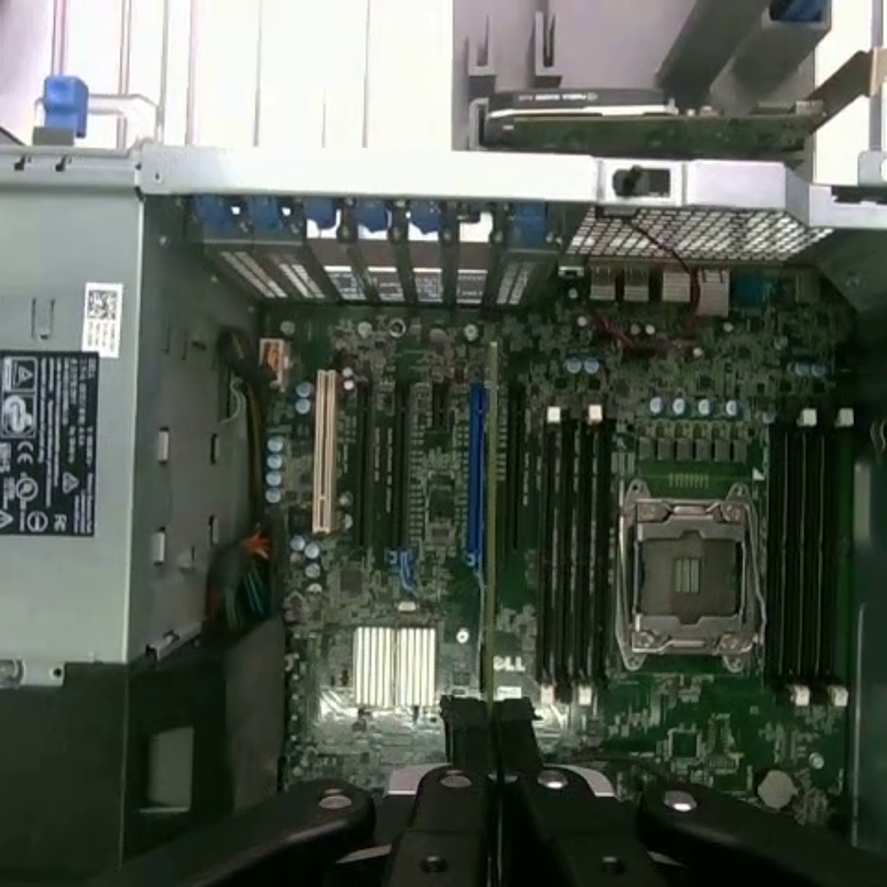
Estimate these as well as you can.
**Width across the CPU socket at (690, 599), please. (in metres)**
0.076 metres.

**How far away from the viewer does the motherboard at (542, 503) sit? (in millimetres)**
393 millimetres.

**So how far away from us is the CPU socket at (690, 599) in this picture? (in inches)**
15.4 inches.

